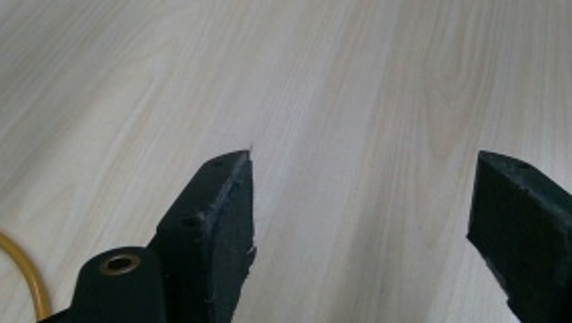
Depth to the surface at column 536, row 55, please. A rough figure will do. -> approximately 22 cm
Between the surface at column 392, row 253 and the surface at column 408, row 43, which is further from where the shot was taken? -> the surface at column 408, row 43
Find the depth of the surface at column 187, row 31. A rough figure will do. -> approximately 27 cm
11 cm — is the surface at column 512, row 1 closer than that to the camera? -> nope
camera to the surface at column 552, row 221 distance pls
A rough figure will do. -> approximately 7 cm
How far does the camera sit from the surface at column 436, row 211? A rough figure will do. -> approximately 19 cm
